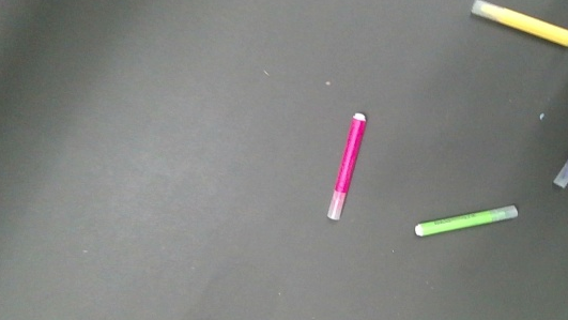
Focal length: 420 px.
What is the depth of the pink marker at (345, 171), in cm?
52.1
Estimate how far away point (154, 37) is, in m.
0.476
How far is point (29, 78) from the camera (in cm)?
47.6
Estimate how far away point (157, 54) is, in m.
0.480
